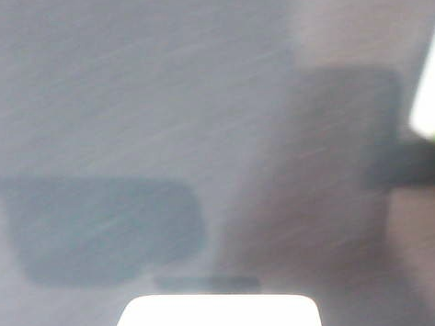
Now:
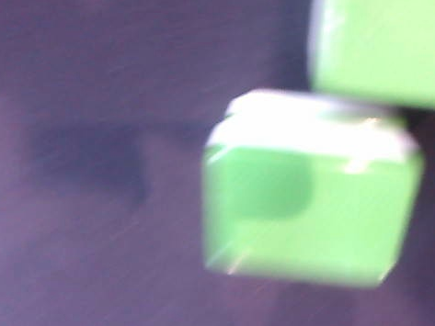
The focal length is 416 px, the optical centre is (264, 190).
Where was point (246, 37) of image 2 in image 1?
[338, 113]
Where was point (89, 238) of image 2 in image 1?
hidden
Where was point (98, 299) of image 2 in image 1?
out of view
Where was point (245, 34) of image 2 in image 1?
[338, 111]
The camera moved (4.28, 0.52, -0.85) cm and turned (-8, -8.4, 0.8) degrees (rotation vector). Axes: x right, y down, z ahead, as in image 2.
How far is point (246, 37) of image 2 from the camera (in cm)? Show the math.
Same point in image 1: (338, 113)
Lens distortion: small
Without the rotation = (338, 113) rotated by (8, 8.4, -0.8) degrees = (406, 45)
Disparity in x = 406 - 246 = 160 px
Pixels from centre = 406 - 264 = 142 px
Depth = (focal length · move right - pixels from centre · move ahead) / disparity = (416 · 4.28 - 142 · (-0.85)) / 160 = (1780.48 - (-120.7)) / 160 = 1901.18 / 160 = 11.9 cm
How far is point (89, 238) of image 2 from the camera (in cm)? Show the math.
Same point in image 1: hidden, so can't triangulate
Depth ≈ 15.9 cm
